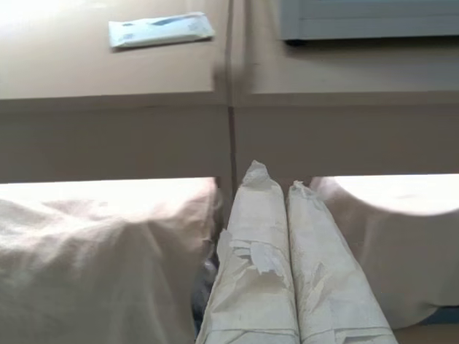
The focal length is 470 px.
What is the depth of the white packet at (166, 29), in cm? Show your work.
True size ≈ 11.7 cm
Edge pixels: (109, 36), (209, 25)
Size in the image = √((209 − 109)² + (36 − 25)²) = 101 px
Distance from the camera = focal length × true size ÷ size in the image = 470 × 11.7 ÷ 101 = 54.4 cm
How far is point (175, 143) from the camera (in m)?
0.49
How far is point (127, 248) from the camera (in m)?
0.73
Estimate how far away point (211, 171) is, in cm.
51.4
